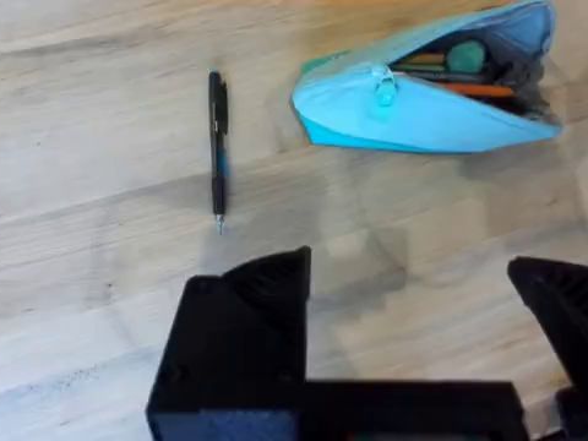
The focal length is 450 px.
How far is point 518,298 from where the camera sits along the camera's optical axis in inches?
18.03

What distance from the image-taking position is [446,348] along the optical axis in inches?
17.59

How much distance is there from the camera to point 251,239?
41.8cm

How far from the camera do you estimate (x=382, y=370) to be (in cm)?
43.7

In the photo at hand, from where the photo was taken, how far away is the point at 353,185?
43.1 centimetres

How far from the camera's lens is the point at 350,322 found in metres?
0.43

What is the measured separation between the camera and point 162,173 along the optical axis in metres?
0.41

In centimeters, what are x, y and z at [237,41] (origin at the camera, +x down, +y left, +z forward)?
(-16.5, 5.2, 41.4)

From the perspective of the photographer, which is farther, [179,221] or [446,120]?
[179,221]

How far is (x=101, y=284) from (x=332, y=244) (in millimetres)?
211

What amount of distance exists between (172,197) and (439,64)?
0.28 metres

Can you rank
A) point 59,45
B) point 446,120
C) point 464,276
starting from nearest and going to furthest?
point 446,120, point 59,45, point 464,276

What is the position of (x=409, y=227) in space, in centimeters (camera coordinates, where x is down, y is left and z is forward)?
(0.7, -11.5, 44.0)

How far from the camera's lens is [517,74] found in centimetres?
42.3

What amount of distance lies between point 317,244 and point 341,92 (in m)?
0.14

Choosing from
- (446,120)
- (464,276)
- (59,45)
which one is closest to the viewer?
(446,120)

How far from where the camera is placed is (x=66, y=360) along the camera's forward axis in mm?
395

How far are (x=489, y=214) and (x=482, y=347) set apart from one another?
13.7 centimetres

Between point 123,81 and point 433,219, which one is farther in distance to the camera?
point 433,219

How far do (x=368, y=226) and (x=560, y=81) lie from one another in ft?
0.86

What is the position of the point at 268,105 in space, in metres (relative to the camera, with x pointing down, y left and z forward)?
(-0.107, 0.023, 0.419)

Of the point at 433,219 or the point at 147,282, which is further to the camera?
the point at 433,219

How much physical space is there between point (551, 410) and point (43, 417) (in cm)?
49.9
